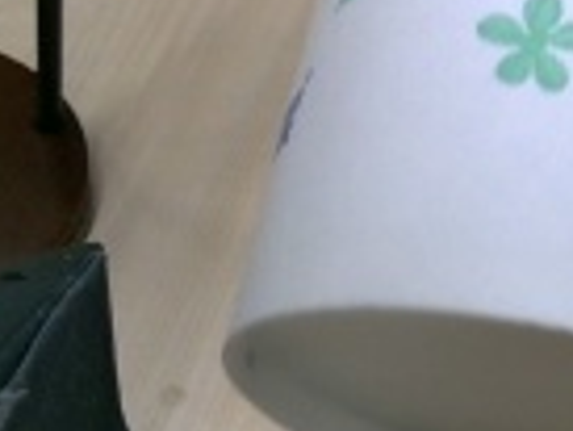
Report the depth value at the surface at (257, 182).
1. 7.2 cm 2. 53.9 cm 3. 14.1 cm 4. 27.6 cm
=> 4
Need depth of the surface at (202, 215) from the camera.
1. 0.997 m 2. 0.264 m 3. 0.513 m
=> 2
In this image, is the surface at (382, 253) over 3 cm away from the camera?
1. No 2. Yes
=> 2
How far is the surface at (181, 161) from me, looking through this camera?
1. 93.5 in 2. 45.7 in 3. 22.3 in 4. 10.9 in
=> 4
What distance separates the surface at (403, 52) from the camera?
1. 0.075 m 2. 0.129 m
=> 1
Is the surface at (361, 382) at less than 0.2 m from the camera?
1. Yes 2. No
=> 1
